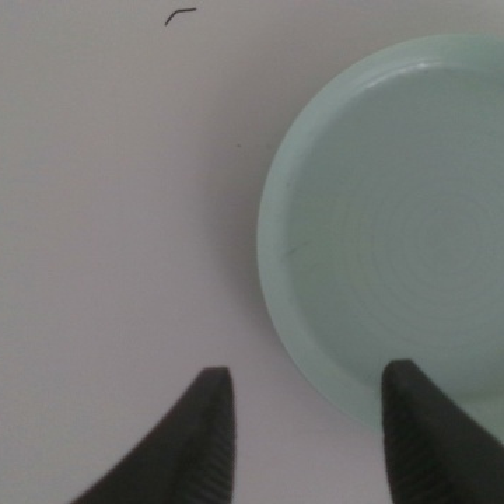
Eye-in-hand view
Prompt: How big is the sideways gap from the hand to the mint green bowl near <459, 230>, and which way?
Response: 76mm to the right

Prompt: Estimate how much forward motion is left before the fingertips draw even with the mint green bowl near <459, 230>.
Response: about 189mm

